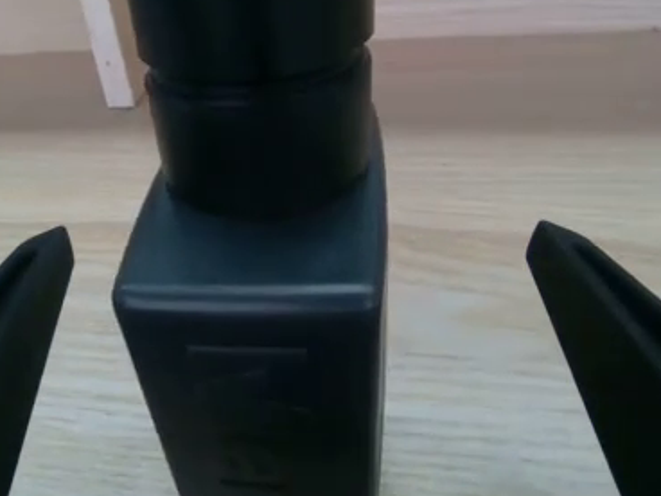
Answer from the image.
Which is closer: the spot at pixel column 214, row 482, the spot at pixel column 482, row 374?
A. the spot at pixel column 214, row 482
B. the spot at pixel column 482, row 374
A
Range to the spot at pixel column 232, row 320?
A. 14.1 cm
B. 7.7 cm
B
is the spot at pixel column 250, row 394 more distant from the lens than the spot at pixel column 448, row 356
A. No
B. Yes
A
The spot at pixel column 191, row 238 — depth?
A. 8.6 cm
B. 4.5 cm
C. 16.2 cm
A
please estimate depth for the spot at pixel column 507, row 194
A. 27.3 cm
B. 39.1 cm
A
Distance of the spot at pixel column 250, row 394 relative to the spot at pixel column 214, row 482?
A. 2.7 cm
B. 5.5 cm
A
